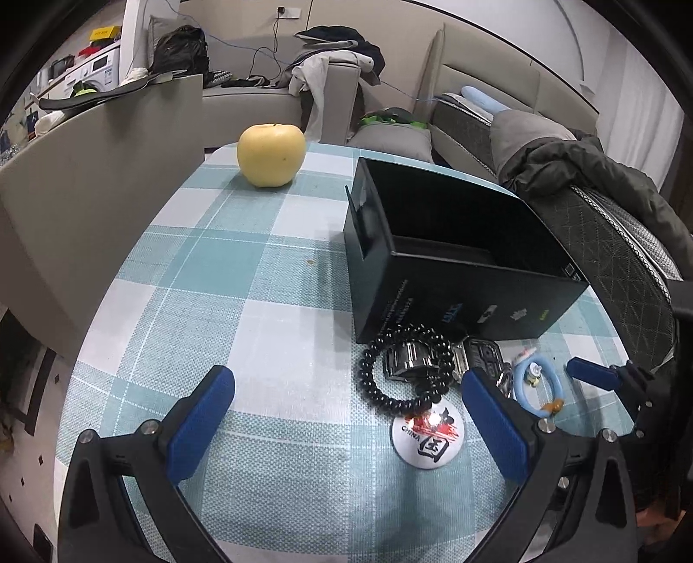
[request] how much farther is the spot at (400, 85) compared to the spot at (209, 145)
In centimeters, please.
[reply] Looks like 30.1 centimeters.
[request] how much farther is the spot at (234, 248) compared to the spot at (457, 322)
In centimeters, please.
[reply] Looks like 4.5 centimeters.
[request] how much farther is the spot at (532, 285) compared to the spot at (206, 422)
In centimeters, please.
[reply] Looks like 5.5 centimeters.
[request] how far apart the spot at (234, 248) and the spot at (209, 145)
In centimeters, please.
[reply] It's about 131.1 centimeters.
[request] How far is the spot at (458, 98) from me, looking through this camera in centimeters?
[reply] It's roughly 115.6 centimeters from the lens.
